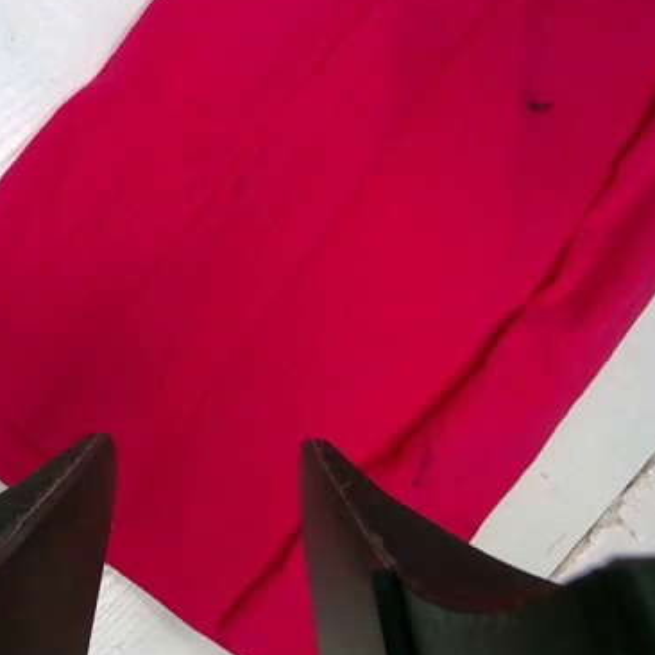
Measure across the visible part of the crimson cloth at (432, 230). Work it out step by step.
True size ≈ 26.1 cm
Endpoints: (150, 5), (600, 365)
Size in the image = √((600 − 150)² + (365 − 5)²) = 576 px
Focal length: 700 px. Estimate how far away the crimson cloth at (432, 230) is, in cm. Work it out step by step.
Distance from the camera = focal length × true size / size in the image = 700 × 26.1 / 576 = 31.7 cm
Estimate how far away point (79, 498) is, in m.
0.12
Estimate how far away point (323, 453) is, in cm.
13.2
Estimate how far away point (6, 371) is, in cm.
26.6
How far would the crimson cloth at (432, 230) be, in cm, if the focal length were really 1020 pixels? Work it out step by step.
Distance from the camera = focal length × true size / size in the image = 1020 × 26.1 / 576 = 46.2 cm
